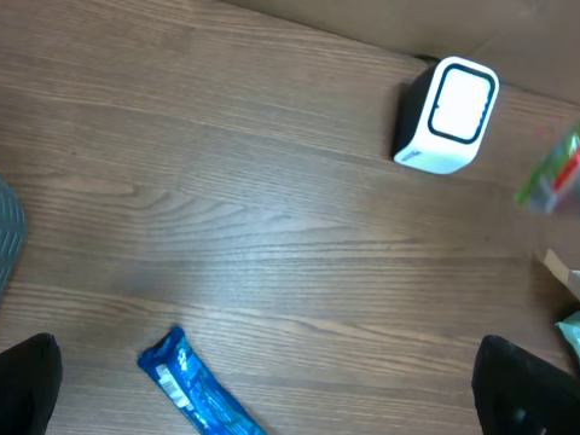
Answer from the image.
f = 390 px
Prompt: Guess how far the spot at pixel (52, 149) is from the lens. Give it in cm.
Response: Close to 41.3 centimeters.

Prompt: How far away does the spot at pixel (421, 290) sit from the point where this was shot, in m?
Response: I'd say 0.524 meters.

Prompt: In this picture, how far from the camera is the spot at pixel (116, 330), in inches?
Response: The spot at pixel (116, 330) sits about 16.2 inches away.

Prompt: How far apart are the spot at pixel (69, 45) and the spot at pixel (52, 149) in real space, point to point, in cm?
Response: I'd say 12.4 centimeters.

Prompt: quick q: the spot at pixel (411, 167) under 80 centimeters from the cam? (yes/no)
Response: Yes

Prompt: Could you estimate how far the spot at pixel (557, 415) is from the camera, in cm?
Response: Roughly 7.0 centimeters.

